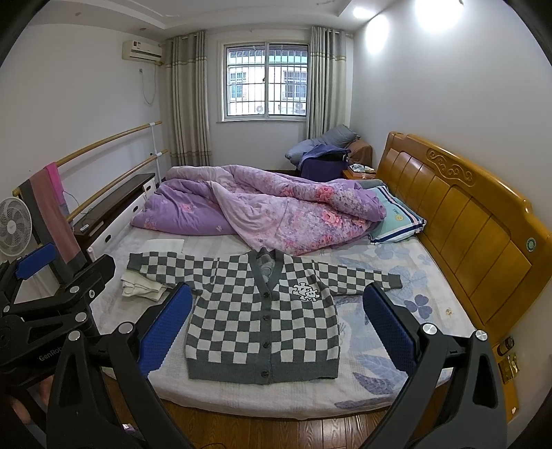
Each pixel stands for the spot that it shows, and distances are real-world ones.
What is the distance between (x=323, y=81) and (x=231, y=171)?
7.436ft

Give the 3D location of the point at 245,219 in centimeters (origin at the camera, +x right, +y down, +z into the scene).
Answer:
(-17.3, -2.6, 118.4)

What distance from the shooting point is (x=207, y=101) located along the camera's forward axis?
118.45 inches

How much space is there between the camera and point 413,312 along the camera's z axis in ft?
2.393

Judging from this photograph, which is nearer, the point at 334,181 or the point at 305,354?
the point at 305,354

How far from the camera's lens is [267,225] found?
45.76 inches

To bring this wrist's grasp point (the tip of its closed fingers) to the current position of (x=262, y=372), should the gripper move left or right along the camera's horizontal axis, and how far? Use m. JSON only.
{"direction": "left", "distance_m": 0.041}

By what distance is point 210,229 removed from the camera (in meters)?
1.196

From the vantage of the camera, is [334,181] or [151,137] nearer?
[334,181]

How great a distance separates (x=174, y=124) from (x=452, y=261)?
402.4cm

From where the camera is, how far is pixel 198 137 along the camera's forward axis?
10.570ft

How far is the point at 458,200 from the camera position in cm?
81.4

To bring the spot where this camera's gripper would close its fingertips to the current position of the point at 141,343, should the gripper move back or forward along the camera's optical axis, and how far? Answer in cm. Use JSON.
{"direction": "back", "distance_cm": 6.6}

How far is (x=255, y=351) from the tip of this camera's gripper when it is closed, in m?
0.547

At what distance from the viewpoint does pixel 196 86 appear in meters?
2.768

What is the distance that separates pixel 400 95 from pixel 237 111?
2642 millimetres

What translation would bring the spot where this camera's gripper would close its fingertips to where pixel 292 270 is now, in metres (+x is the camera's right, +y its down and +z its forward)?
(0.067, 0.161, 0.760)

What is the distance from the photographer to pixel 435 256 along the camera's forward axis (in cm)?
95.4

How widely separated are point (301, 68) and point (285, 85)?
1.317ft

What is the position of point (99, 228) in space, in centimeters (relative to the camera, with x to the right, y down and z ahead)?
(-168.8, 4.4, 150.8)

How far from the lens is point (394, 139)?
159.5cm

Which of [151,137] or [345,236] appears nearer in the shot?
[345,236]

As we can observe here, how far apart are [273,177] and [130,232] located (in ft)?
3.527

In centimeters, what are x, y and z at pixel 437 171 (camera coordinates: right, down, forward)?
(100.5, -32.7, 102.2)

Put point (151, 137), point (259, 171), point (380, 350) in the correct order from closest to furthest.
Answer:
point (380, 350) → point (259, 171) → point (151, 137)

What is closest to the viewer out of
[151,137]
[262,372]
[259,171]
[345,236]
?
[262,372]

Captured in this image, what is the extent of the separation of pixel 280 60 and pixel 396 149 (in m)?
2.508
